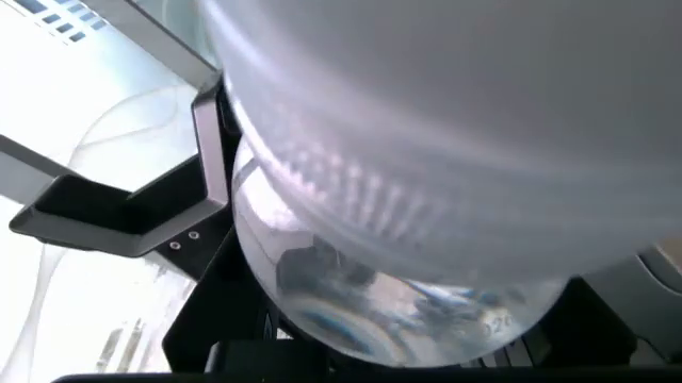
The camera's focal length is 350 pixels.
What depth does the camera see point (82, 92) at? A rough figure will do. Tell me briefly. In camera coordinates, point (82, 92) has a depth of 29 inches.
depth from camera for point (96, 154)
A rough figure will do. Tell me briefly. The estimated depth of point (96, 154) from the camera is 28 inches.
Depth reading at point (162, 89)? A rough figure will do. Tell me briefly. Seen from the camera, point (162, 89) lies at a depth of 32 inches.
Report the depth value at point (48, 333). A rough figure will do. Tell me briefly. Point (48, 333) has a depth from the camera of 24 inches.
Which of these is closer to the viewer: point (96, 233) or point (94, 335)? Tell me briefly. From the camera's viewpoint, the closer of point (96, 233) and point (94, 335) is point (96, 233).
